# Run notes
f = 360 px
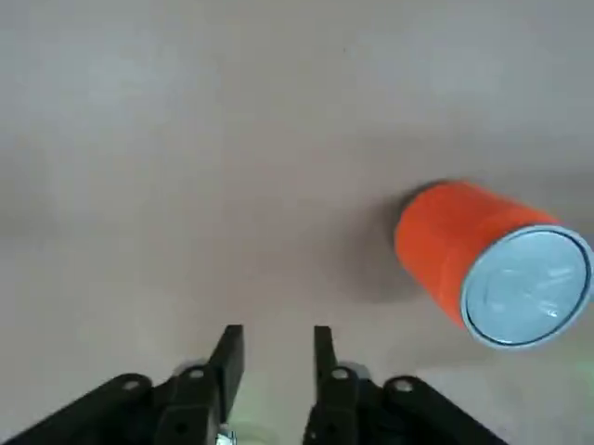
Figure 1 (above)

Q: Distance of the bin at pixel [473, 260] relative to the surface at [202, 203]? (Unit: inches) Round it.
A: 15 inches
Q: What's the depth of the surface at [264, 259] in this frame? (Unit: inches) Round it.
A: 23 inches
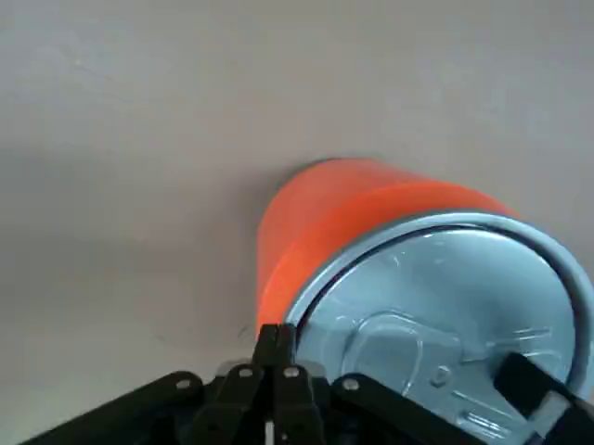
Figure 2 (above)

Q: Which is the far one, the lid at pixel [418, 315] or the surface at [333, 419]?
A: the lid at pixel [418, 315]
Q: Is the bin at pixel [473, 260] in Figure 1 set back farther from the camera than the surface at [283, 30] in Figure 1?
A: nope
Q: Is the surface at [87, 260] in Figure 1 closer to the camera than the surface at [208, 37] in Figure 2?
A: nope
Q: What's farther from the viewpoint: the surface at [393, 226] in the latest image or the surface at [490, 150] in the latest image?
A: the surface at [490, 150] in the latest image
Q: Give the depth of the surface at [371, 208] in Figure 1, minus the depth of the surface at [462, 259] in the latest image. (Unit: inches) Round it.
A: 17 inches
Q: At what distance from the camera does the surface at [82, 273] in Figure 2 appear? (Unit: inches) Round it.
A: 14 inches
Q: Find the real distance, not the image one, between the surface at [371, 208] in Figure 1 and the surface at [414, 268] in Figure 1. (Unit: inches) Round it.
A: 5 inches
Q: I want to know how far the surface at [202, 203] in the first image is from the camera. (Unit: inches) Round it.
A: 22 inches
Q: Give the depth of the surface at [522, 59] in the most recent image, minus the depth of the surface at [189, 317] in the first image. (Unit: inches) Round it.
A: -11 inches
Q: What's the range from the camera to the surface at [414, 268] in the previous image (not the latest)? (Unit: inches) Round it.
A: 21 inches
